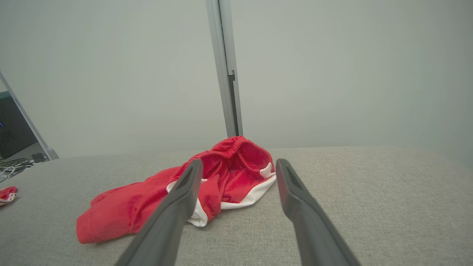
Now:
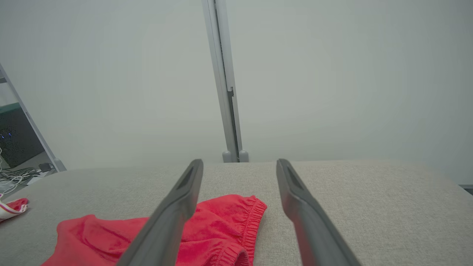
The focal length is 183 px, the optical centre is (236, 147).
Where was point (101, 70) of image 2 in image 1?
[93, 51]
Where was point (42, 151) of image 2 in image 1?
[35, 142]
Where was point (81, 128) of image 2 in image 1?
[73, 115]
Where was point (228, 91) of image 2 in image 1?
[229, 75]
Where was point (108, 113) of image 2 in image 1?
[101, 99]
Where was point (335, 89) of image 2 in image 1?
[341, 73]
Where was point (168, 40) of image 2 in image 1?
[165, 18]
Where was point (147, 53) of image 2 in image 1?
[142, 33]
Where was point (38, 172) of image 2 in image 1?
[31, 162]
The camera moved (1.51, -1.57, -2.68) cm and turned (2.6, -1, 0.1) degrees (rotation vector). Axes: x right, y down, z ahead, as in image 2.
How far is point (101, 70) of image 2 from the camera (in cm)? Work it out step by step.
Same point in image 1: (93, 51)
Lens distortion: small
Corrected for the turn = (93, 51) rotated by (-2.6, 1, -0.1) degrees = (101, 63)
Disparity in y = 63 − 70 = -7 px, too small to triangulate
Depth ≈ 71.4 cm
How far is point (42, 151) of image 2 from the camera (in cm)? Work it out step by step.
Same point in image 1: (35, 142)
Lens distortion: too large to triangulate
Depth ≈ 186.9 cm
